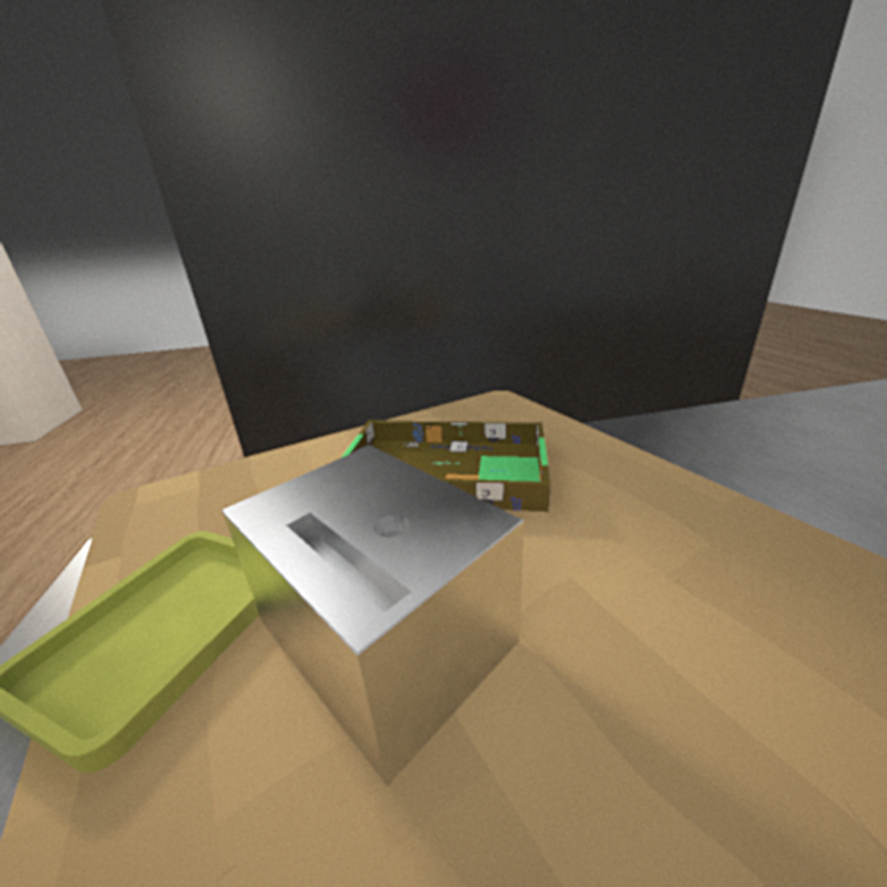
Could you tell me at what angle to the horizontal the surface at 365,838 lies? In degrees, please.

0

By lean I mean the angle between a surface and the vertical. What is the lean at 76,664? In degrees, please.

90

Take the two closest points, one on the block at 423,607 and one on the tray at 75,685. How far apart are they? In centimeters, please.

0.6

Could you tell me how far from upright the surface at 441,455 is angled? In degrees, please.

90

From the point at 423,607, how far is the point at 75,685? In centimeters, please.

17.9

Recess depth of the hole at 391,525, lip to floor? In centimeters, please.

0.8

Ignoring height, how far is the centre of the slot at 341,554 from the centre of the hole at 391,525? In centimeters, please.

2.3

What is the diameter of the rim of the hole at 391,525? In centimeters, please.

1.4

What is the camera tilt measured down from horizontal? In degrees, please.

27

